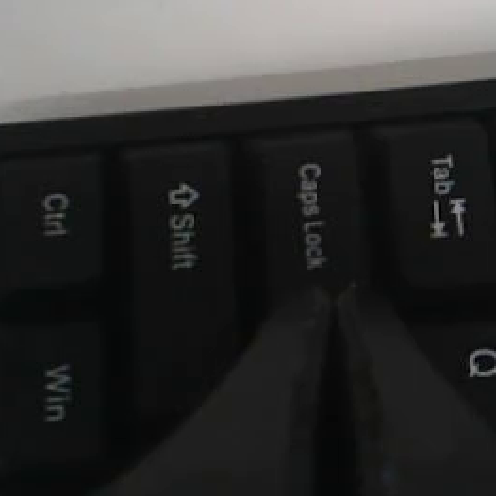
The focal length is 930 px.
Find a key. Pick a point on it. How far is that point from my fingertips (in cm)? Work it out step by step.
Where the fingertips would meet: at (333, 404), depth ≈ 12.0 cm
Key: at (442, 210), depth ≈ 13.4 cm
Ahead = object depth - fingertip depth = 13.4 - 12.0 = 1.4 cm
Right of the fingertips ≈ 1.6 cm
Down from the fingertips ≈ -2.4 cm
Straight-line distance = √(ahead² + right² + down²) = √(1.4² + 1.6² + (-2.4)²) = 3.2 cm
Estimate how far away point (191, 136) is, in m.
0.14
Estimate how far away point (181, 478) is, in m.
0.07
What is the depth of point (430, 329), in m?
0.13
